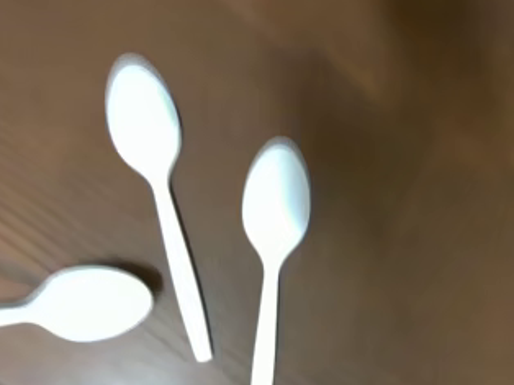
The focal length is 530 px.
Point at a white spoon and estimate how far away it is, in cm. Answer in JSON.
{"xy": [141, 112], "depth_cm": 29.3}
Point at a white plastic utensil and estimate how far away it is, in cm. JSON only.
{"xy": [90, 302], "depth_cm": 28.3}
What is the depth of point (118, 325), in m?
0.282
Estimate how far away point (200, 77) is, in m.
0.297
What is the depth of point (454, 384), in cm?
30.1
